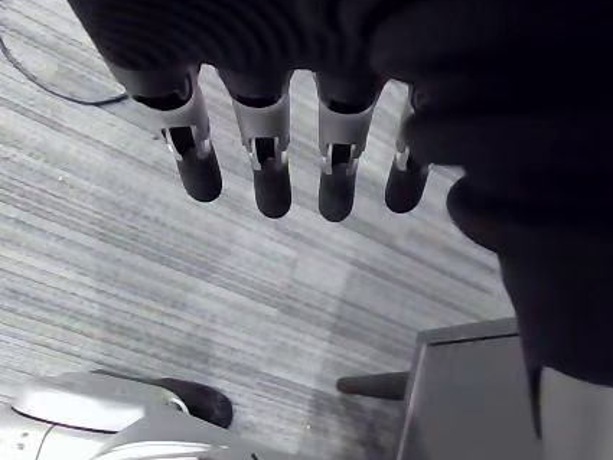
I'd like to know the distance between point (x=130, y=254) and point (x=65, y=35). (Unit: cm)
32.1 cm
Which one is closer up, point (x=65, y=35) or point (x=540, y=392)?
Point (x=540, y=392)
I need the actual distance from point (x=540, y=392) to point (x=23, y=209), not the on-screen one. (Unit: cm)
67.8 cm
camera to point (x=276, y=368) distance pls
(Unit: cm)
66.2 cm
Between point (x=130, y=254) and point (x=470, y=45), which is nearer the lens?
Point (x=470, y=45)
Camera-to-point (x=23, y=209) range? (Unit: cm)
61.2 cm
